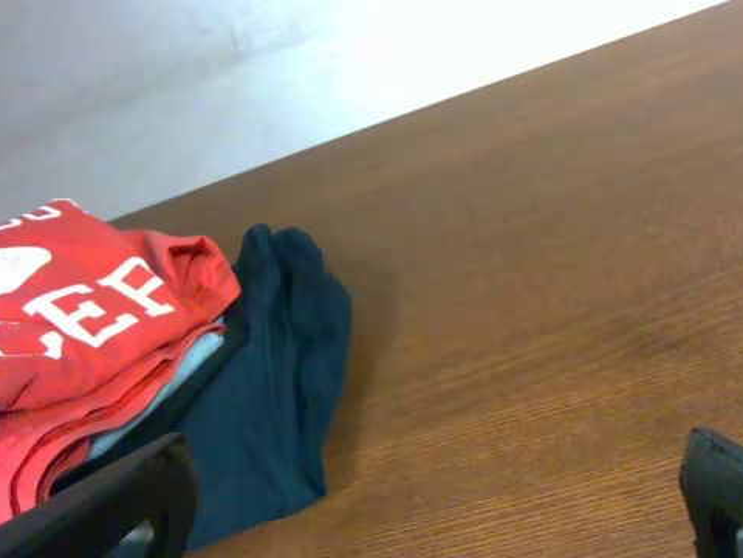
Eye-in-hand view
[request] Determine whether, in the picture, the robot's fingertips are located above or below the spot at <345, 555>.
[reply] above
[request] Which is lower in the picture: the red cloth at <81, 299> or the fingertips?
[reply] the fingertips
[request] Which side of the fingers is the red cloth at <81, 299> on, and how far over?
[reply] left: 20.4 centimetres
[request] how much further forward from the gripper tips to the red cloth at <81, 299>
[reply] approx. 17.7 centimetres
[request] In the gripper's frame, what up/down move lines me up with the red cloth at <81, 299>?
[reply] down: 6.2 centimetres
